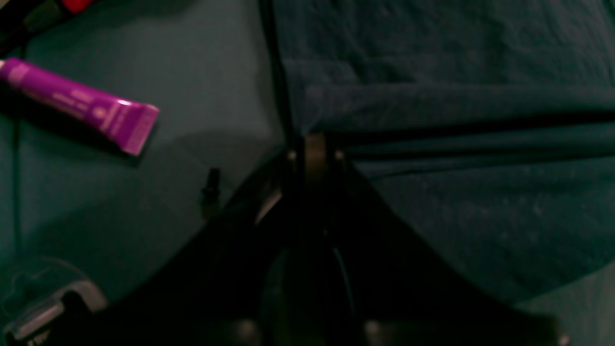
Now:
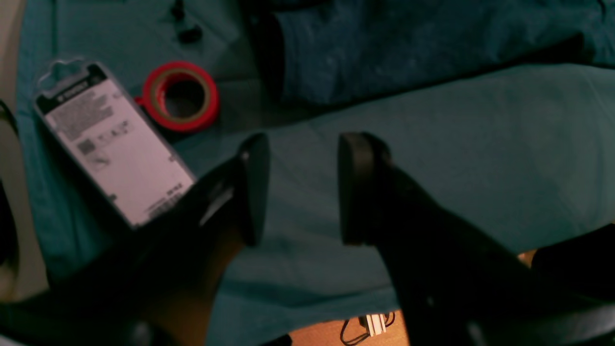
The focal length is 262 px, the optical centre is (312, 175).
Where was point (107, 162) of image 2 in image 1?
out of view
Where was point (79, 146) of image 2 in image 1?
out of view
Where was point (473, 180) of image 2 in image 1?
out of view
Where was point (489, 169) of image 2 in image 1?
out of view
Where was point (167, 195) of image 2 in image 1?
out of view
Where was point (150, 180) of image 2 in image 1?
out of view
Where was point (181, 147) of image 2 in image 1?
out of view
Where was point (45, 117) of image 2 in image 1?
out of view
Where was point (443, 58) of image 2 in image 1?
[551, 273]
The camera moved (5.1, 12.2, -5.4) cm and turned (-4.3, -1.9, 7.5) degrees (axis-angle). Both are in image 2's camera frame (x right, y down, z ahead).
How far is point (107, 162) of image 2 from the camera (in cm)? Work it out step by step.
In image 1: out of view, so can't triangulate
Depth by eye ≈ 16.0 cm
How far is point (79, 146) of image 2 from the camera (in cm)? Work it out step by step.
In image 1: out of view, so can't triangulate
Depth by eye ≈ 15.8 cm
